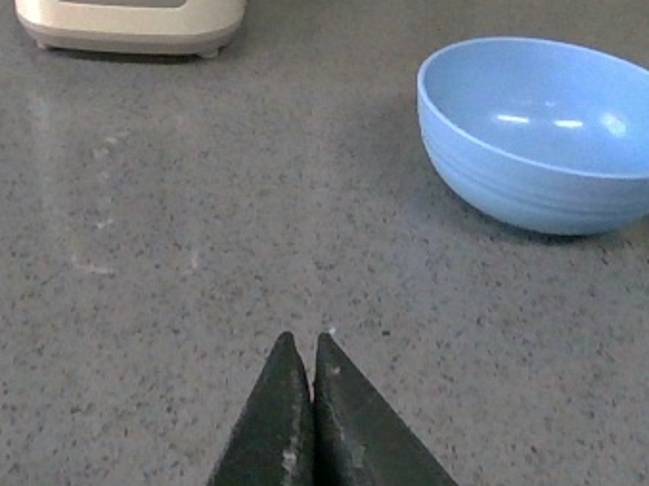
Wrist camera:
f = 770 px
farthest of the spot at pixel 602,477 and the spot at pixel 307,460:
spot at pixel 602,477
less depth (the spot at pixel 450,18 vs the spot at pixel 383,268):
spot at pixel 383,268
camera range to the spot at pixel 590,356 (m):
0.318
